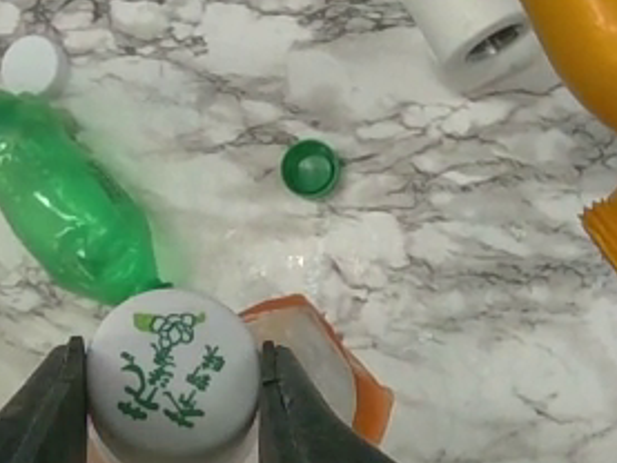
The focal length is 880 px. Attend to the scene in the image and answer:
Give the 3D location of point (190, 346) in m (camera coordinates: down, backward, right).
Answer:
(0.019, -0.142, -0.019)

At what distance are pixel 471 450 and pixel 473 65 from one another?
0.204 m

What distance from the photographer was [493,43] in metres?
0.321

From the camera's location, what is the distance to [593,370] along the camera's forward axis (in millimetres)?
430

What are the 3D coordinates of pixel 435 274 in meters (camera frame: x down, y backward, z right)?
(0.022, -0.451, 0.063)

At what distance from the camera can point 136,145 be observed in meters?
0.496

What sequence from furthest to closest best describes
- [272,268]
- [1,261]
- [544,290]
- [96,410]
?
[1,261] > [272,268] > [544,290] > [96,410]

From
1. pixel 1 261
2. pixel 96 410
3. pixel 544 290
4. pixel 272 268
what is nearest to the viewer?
pixel 96 410

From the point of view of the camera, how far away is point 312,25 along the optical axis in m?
0.482

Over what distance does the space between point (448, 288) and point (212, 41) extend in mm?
190

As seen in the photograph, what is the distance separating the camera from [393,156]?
18.26 inches

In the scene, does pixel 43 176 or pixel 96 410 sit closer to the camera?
pixel 96 410

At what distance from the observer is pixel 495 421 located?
17.17 inches

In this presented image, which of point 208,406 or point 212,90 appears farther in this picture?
point 212,90

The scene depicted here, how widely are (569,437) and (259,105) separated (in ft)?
0.763

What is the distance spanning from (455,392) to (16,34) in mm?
332

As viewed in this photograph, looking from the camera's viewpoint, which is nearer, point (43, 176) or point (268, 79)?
point (43, 176)

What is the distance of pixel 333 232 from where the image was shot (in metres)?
0.465

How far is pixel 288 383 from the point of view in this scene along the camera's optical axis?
0.122m

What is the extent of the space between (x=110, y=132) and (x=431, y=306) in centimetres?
20.7

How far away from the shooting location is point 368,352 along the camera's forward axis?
0.453 m

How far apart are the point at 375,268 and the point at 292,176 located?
0.064m

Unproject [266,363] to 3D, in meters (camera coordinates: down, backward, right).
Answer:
(0.020, -0.134, -0.007)
